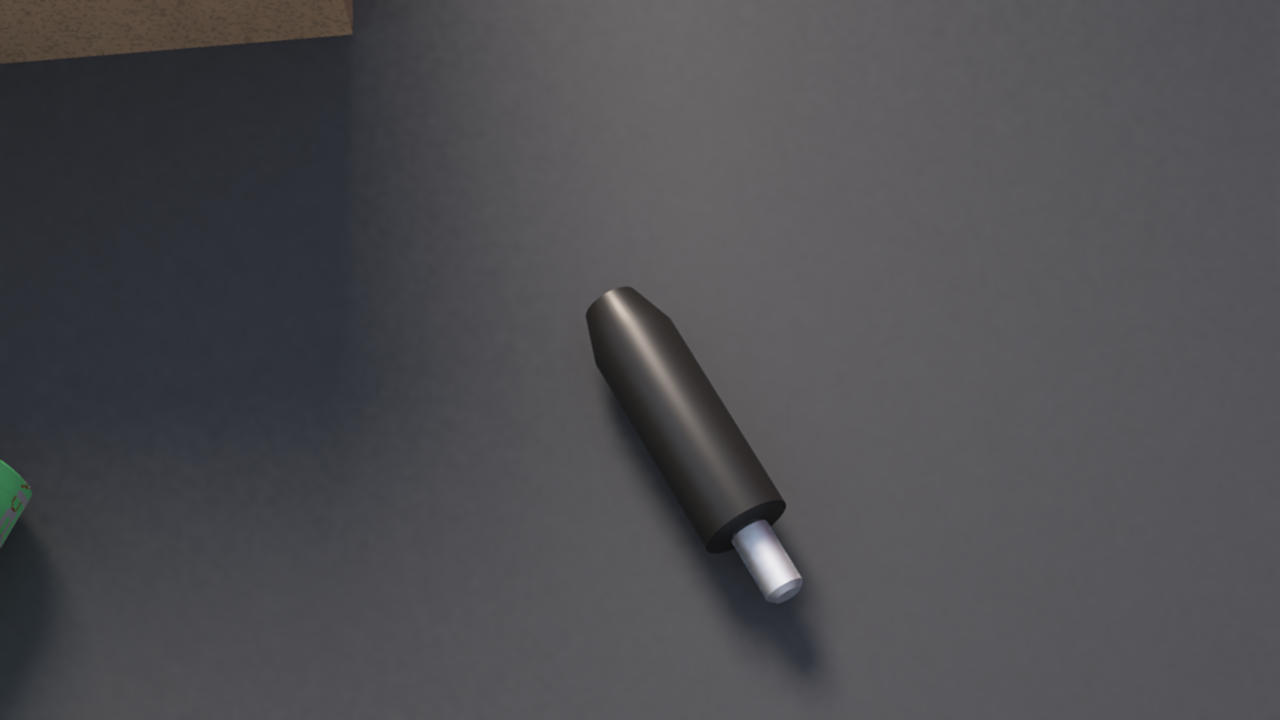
distance camera to the plug @ (691, 436) (centimeters) = 25.8
point (185, 28) camera range (centimeters) = 29.9
spatial distance point (697, 445) to point (922, 26) (centimeters) = 8.5
point (688, 465) range from camera (centimeters) = 25.7
closer to camera (point (1235, 703) vs point (922, 26)) = point (1235, 703)
measured depth of point (323, 321) (centimeters) = 28.1
